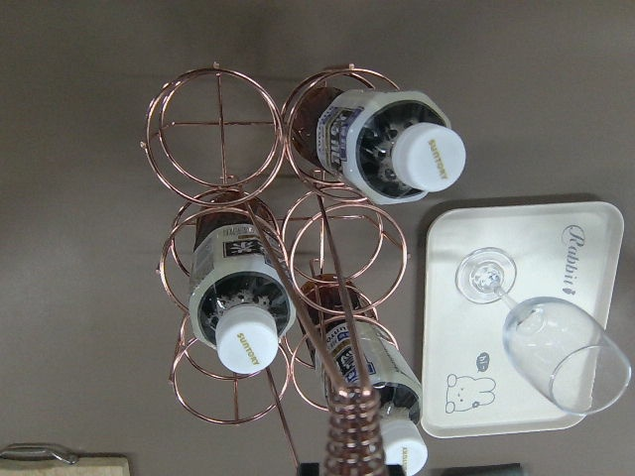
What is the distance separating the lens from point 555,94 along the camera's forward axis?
0.47 metres

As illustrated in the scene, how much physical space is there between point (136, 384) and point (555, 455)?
1.828 ft

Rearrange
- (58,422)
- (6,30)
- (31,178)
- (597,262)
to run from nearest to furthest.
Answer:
(6,30) < (31,178) < (597,262) < (58,422)

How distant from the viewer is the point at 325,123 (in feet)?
1.14

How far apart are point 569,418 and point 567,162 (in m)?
0.34

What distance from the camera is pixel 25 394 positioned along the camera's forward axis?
21.66 inches

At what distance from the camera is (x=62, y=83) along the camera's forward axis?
441 mm

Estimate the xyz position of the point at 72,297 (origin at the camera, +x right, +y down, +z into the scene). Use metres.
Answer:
(-0.272, 0.063, 0.513)

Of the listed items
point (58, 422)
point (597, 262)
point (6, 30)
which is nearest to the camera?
point (6, 30)

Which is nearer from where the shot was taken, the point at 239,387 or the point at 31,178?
the point at 31,178

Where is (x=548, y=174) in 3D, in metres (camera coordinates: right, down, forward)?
(0.246, -0.071, 0.493)

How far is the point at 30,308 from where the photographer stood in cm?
51.5

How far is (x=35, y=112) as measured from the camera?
0.45 m

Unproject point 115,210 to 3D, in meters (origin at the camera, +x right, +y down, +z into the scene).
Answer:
(-0.212, -0.032, 0.483)

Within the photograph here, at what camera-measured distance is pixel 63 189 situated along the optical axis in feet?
1.55

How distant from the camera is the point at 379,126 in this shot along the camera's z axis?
26.9 centimetres

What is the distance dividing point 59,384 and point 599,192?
0.66 m

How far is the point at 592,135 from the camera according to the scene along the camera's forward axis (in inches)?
18.97

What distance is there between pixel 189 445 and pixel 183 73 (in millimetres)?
448

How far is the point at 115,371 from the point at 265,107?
0.35m

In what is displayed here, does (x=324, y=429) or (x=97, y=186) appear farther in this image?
(x=324, y=429)

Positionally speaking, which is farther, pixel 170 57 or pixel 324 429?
pixel 324 429

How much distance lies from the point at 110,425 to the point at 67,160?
32.9 cm
